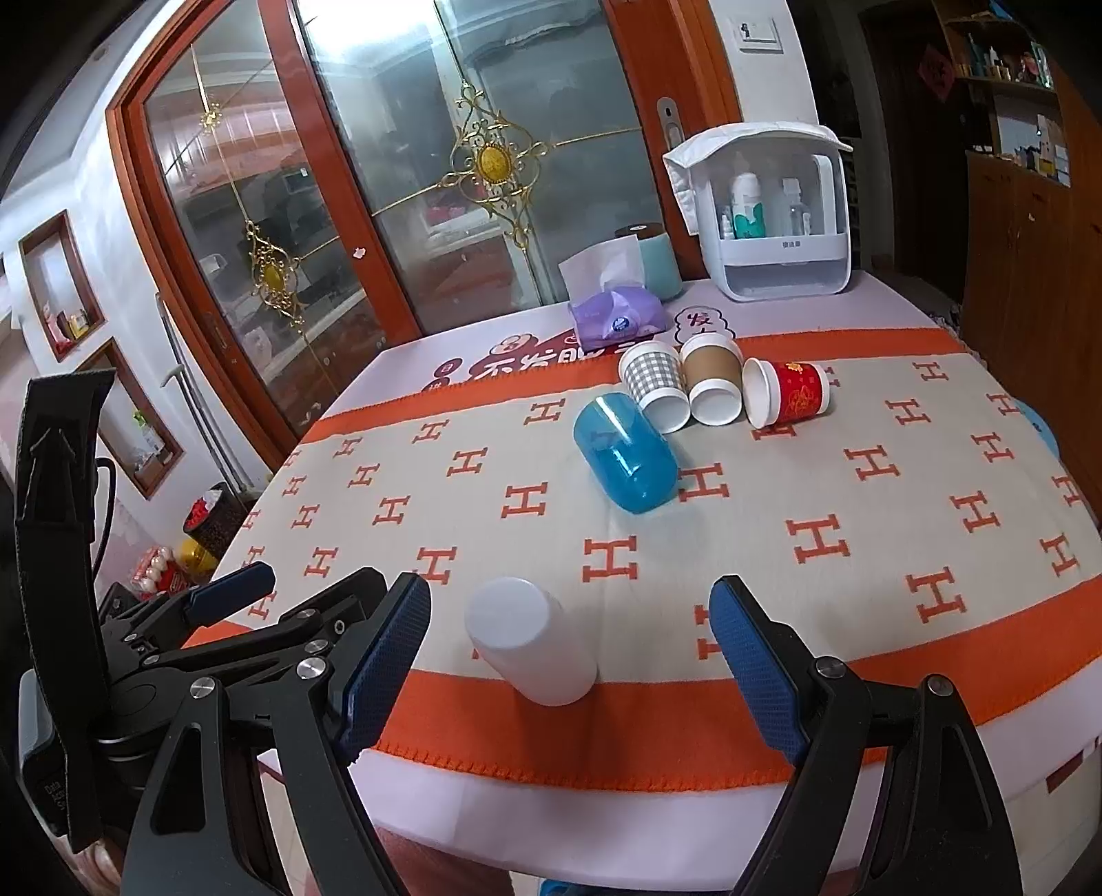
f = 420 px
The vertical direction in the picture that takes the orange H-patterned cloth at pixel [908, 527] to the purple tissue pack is up.
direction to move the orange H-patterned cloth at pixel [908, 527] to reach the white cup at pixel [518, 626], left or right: left
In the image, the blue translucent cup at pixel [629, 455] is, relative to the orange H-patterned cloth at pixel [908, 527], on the left.
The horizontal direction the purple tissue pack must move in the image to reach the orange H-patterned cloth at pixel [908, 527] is right.
